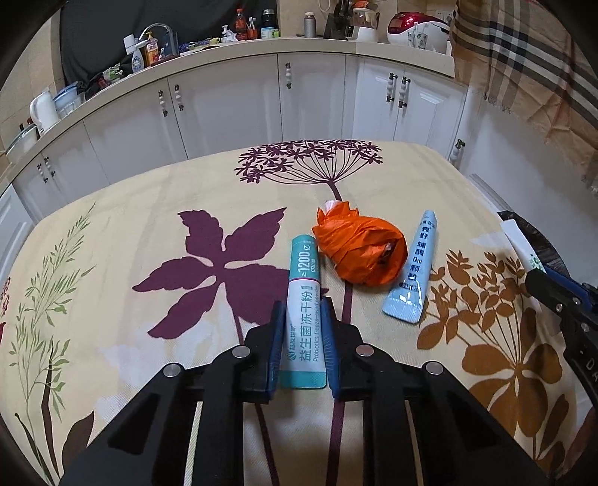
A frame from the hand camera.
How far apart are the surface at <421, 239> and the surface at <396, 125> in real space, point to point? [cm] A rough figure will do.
75
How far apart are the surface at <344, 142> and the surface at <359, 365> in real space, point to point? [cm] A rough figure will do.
26
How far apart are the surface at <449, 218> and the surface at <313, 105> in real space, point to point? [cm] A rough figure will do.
92
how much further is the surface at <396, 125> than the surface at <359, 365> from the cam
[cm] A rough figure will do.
61
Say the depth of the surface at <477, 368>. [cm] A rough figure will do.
9
